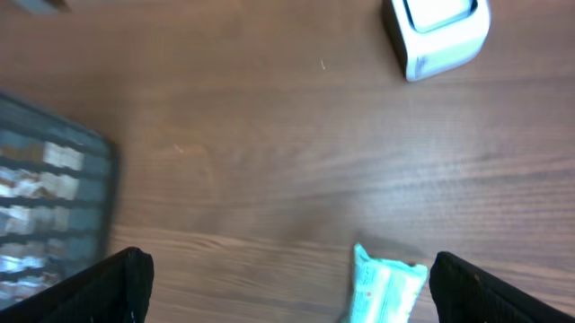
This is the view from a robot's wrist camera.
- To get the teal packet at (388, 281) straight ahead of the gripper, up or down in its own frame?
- down
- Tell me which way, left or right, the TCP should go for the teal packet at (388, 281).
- right
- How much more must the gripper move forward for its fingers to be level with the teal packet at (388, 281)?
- 153 mm
